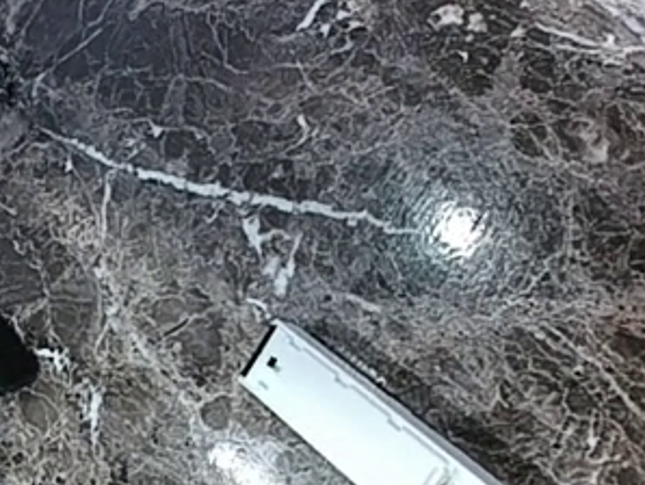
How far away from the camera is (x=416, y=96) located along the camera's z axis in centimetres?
31.2

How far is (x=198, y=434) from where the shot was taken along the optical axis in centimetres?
31.8

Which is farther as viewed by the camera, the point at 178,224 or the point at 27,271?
the point at 27,271

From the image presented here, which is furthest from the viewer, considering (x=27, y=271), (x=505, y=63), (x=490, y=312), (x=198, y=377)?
(x=27, y=271)

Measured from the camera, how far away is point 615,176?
0.258 meters

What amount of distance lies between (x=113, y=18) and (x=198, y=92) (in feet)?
0.359

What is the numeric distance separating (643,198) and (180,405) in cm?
21.6

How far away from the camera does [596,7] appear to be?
10.96 inches

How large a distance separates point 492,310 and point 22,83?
0.369 meters

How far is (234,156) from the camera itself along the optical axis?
35.5 centimetres

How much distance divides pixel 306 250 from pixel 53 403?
168mm

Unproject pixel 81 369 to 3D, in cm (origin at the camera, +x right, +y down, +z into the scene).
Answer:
(-12.5, 6.6, 36.8)

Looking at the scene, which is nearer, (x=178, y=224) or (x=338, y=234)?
(x=338, y=234)

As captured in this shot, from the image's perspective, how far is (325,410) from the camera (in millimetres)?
265

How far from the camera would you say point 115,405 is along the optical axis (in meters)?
0.349

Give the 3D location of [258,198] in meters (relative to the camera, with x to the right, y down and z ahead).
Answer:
(-0.029, -0.020, 0.340)

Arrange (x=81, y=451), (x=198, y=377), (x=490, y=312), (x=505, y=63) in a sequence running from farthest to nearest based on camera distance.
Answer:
(x=81, y=451) → (x=198, y=377) → (x=505, y=63) → (x=490, y=312)

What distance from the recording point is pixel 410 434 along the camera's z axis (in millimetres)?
247

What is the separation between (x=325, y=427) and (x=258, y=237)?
10.3 cm

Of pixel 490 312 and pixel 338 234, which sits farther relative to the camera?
pixel 338 234

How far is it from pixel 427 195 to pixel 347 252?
0.134 feet

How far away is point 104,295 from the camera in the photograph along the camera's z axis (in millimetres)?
375

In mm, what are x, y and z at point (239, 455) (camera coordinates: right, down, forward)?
(-34, 90, 305)
